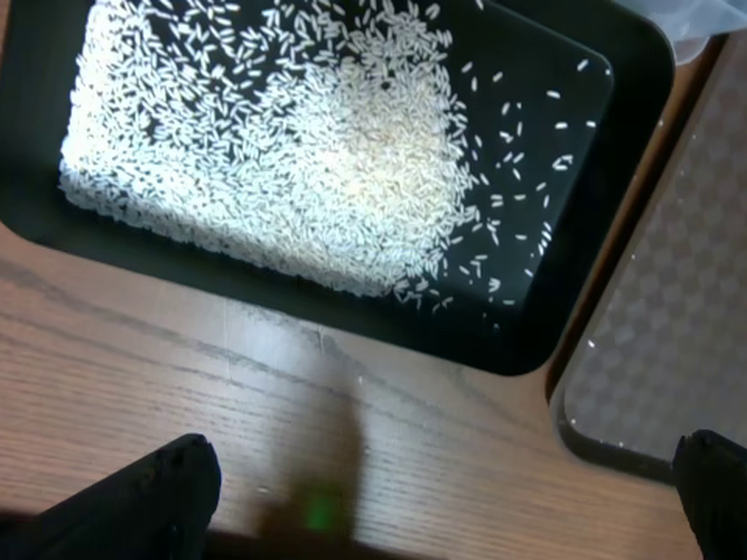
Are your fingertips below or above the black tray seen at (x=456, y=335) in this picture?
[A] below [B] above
A
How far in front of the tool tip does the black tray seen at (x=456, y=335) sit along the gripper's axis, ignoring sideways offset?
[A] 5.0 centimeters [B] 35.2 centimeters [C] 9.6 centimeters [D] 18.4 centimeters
D
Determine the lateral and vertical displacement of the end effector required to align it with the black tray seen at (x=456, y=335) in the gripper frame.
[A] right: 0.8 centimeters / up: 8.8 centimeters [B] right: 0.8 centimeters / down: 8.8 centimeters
B
